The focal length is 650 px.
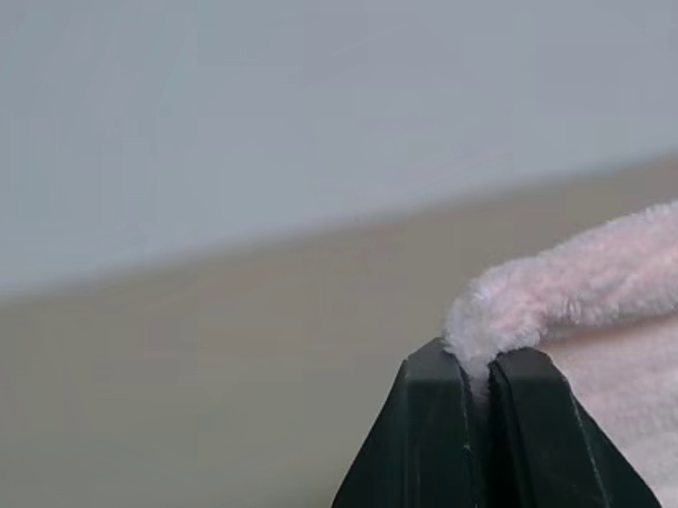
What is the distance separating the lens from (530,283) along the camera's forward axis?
0.089 metres

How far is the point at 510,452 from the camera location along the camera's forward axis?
6.7cm

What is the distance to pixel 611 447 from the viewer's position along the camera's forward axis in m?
0.066

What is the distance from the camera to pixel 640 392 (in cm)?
10.3

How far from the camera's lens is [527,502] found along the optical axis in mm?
61

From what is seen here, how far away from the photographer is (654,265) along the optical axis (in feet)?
0.306

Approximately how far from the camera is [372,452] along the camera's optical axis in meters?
0.069

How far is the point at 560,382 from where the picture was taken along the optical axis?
2.91 inches

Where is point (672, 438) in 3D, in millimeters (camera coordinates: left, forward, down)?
(-57, 104, 32)

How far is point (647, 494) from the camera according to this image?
62 mm
